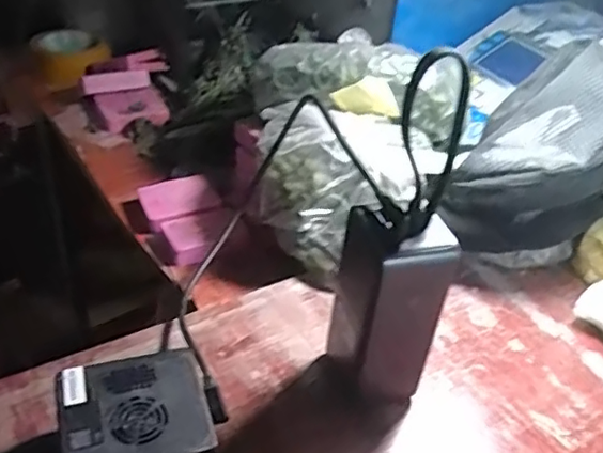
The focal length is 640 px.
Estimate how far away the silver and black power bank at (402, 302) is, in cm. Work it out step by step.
Edges: (434, 214), (399, 399)
Physical size ≈ 11.6 cm
Size in pixels = √((434 - 399)² + (399 - 214)²) = 188 px
Distance from the camera = focal length · physical size / size in pixels = 640 · 11.6 / 188 = 39.5 cm
